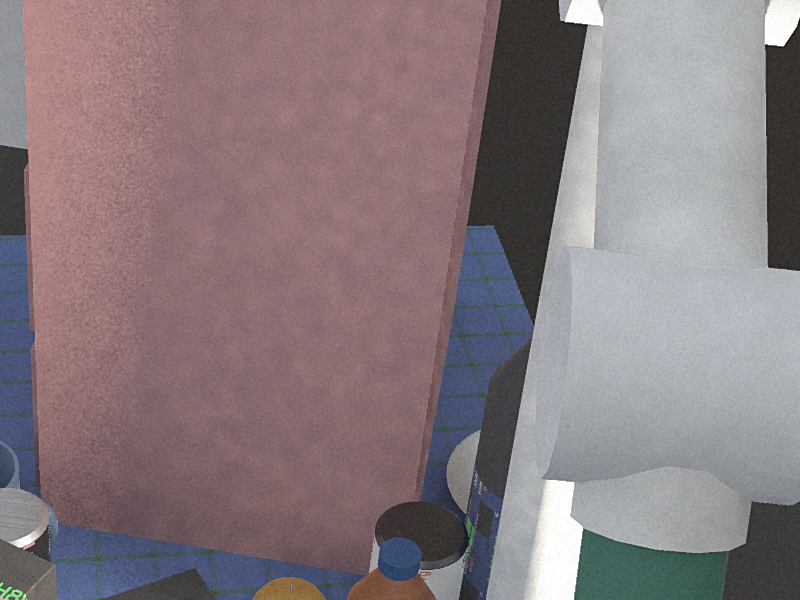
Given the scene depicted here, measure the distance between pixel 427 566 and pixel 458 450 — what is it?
0.251 meters

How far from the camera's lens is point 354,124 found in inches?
45.21

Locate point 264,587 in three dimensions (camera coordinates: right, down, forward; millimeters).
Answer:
(-107, 227, 1313)

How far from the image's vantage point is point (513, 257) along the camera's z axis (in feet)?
9.920

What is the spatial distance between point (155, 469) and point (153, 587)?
97 mm

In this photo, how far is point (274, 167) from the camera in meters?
1.177

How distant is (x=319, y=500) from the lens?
4.463 feet

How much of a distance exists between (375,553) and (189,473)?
176 mm

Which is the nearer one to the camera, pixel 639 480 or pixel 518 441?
pixel 639 480

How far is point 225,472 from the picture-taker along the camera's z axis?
1356 millimetres

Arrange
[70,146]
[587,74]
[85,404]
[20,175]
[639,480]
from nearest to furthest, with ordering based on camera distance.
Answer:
[639,480] → [587,74] → [70,146] → [85,404] → [20,175]

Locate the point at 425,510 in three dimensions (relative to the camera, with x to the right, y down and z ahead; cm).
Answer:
(2.0, 16.6, 131.6)

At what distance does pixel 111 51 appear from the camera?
114.0 centimetres

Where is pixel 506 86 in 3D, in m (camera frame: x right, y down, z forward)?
(0.226, -0.452, 3.530)

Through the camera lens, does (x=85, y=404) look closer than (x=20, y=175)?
Yes

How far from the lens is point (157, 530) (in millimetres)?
1405

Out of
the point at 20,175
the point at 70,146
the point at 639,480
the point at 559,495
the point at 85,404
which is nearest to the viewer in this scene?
the point at 639,480

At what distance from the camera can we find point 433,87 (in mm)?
1123

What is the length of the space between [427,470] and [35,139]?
1.675 ft

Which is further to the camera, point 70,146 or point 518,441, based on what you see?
point 70,146

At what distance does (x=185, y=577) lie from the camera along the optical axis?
1.377 meters

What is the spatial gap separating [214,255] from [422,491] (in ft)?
1.211

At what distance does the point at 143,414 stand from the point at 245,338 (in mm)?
122
